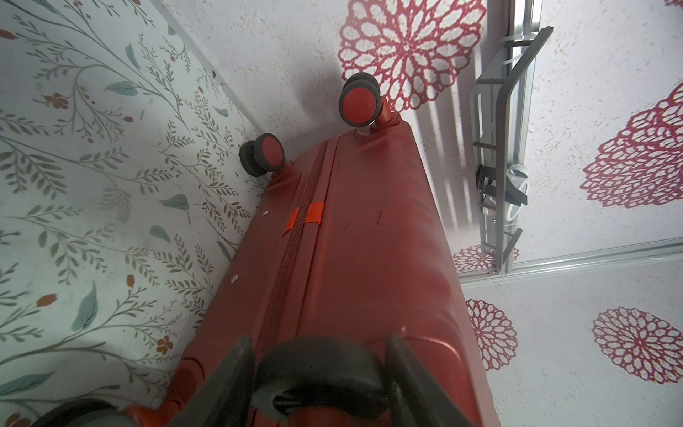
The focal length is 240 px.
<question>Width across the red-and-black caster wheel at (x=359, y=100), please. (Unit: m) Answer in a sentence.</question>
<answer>In reality, the red-and-black caster wheel at (x=359, y=100) is 0.055 meters wide.</answer>
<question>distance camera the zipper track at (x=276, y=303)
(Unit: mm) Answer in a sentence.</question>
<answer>From where the picture was taken, the zipper track at (x=276, y=303) is about 192 millimeters away.</answer>
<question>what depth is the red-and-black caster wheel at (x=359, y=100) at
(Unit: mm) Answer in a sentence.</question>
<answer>The red-and-black caster wheel at (x=359, y=100) is at a depth of 314 millimeters.</answer>
